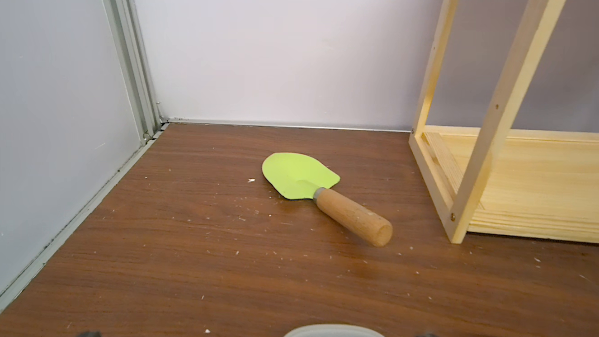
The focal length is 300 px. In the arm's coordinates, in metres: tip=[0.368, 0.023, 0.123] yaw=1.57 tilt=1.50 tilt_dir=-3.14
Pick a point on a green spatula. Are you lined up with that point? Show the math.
Green spatula: at (299, 177)
Going straight down, the gripper lands: below the picture
Error right in the picture ~ 0.043 m
Error up in the picture ~ 0.238 m
Picture right, in the arm's axes = (cos(yaw), sin(yaw)) = (cos(1.57), sin(1.57)) = (0.001, 1.000)
Picture up, in the arm's axes = (-sin(yaw), cos(yaw)) = (-1.000, 0.001)
Move = error right * picture right + error up * picture up = 0.043 * (0.001, 1.000) + 0.238 * (-1.000, 0.001) = (-0.238, 0.043) m
Goal = tip + move = (0.368, 0.023) + (-0.238, 0.043) = (0.130, 0.066) m
Distance to move = sqrt((-0.238)**2 + 0.043**2) = 0.242 m
Lined up (within 0.02 m)? 0.242 >= 0.02, so no
